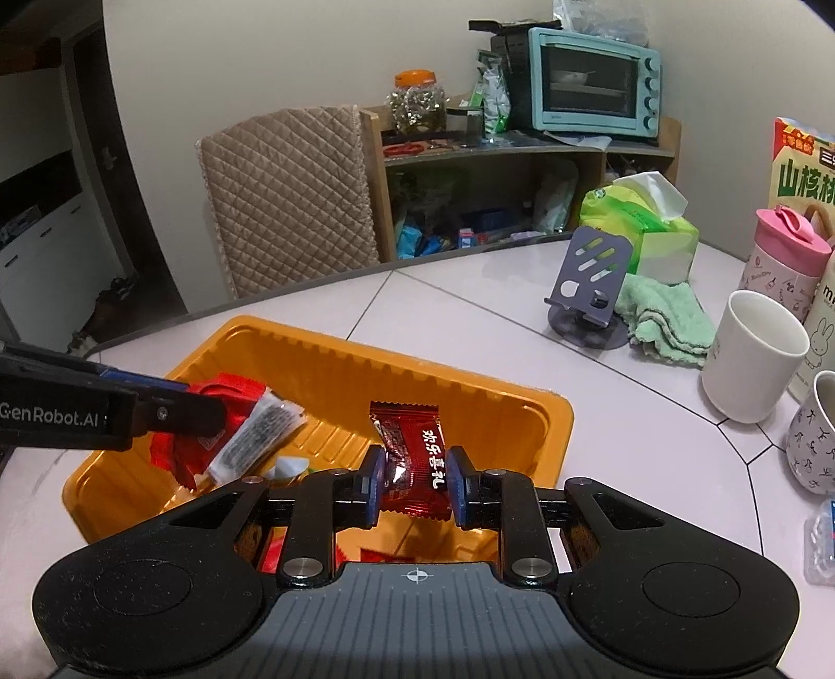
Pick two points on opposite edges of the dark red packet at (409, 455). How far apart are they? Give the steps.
Real span ≈ 4.4 cm
Edge pixels: (404, 404), (417, 516)
Span in pixels = √((417 − 404)² + (516 − 404)²) = 113 px
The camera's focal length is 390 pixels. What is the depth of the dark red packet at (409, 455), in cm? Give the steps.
Depth = focal length × real span ÷ span in pixels = 390 × 4.4 ÷ 113 = 15.2 cm
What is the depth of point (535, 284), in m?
0.421
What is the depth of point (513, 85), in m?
0.843
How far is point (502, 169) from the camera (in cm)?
118.4
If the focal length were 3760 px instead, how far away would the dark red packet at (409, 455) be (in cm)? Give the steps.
Depth = focal length × real span ÷ span in pixels = 3760 × 4.4 ÷ 113 = 146.4 cm
